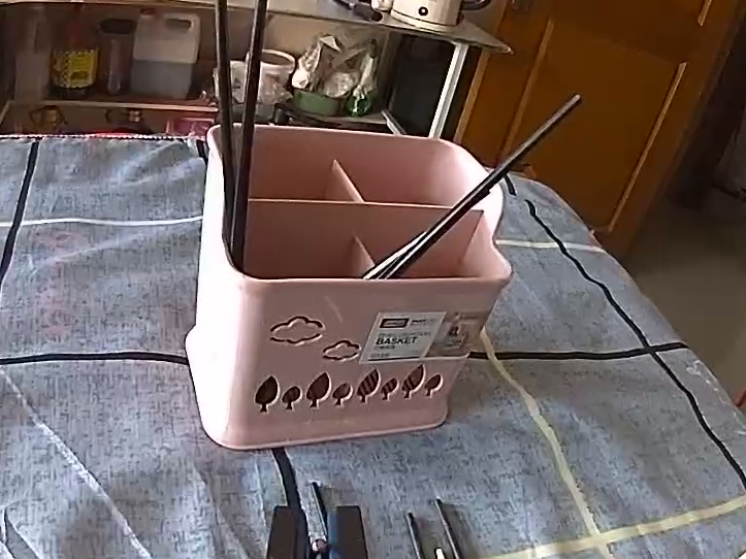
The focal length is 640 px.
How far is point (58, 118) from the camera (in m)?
1.439
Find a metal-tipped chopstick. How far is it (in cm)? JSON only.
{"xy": [393, 265], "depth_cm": 28.9}
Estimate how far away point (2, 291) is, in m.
0.372
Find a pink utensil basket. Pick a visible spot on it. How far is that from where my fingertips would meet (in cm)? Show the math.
Where the fingertips would meet: pixel (319, 526), depth ≈ 13.1 cm
Pink utensil basket: pixel (296, 349), depth ≈ 30.3 cm
Ahead = object depth − fingertip depth = 30.3 − 13.1 = 17.2 cm
Right of the fingertips ≈ -1.1 cm
Down from the fingertips ≈ -4.1 cm
Distance = √(ahead² + right² + down²) = √(17.2² + (-1.1)² + (-4.1)²) = 17.7 cm
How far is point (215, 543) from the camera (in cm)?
28.6
